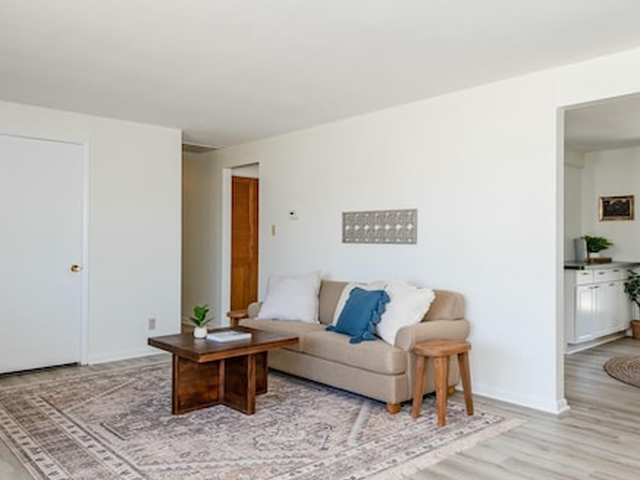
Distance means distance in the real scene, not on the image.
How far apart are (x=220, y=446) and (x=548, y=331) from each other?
2.25 meters

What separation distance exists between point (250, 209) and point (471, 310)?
379cm

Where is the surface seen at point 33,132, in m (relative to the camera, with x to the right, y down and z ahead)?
(-2.51, -0.94, 4.84)

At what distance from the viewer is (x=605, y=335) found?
241 inches

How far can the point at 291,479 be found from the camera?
2612 mm

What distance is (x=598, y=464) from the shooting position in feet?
9.04

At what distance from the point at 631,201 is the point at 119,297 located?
6.03m

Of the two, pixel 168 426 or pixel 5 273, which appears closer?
pixel 168 426

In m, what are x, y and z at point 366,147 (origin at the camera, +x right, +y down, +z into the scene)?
(0.43, -0.85, 4.99)

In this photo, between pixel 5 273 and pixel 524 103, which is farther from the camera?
pixel 5 273

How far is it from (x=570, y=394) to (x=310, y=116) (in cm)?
323

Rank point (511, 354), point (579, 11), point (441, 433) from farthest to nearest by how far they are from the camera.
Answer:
point (511, 354)
point (441, 433)
point (579, 11)

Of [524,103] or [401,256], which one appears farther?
[401,256]

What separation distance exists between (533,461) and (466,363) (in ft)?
2.85

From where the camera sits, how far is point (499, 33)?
118 inches

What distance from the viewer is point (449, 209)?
14.0 ft

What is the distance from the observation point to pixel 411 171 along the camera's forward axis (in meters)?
4.56

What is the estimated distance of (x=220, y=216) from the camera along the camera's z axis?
6.86 meters

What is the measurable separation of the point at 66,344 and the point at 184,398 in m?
1.98

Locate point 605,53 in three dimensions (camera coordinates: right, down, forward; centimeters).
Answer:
(175, -114, 330)

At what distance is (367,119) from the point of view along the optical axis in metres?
4.98

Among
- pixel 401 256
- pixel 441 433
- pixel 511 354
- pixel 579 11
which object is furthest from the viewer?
pixel 401 256

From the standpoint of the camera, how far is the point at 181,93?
170 inches
